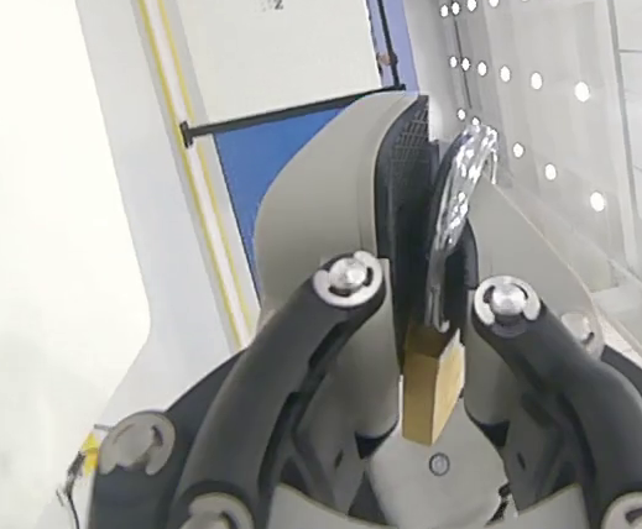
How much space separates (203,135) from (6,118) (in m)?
2.678

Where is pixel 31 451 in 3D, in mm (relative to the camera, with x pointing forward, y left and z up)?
(455, 189, -121)

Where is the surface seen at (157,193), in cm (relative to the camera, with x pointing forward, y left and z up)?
(274.9, 70.7, 31.7)

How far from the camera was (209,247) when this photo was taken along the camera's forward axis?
10.610 feet

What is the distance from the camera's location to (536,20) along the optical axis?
8884 mm

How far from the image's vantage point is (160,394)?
2.463m

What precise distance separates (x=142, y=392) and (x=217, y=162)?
49.87 inches

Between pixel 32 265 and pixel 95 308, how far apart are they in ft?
0.339

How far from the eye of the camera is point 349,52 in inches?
112.68

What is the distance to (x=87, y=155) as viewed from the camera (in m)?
0.576

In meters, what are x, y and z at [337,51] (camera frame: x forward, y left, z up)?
(2.866, -0.064, 1.051)

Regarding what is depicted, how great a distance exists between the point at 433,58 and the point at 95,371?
1005.2 centimetres

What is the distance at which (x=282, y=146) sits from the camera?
10.057 feet

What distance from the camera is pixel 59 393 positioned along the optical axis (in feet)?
1.633

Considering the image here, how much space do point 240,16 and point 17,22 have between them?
8.450 ft

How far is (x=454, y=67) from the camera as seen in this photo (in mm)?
9755

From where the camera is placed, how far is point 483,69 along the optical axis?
9.736m
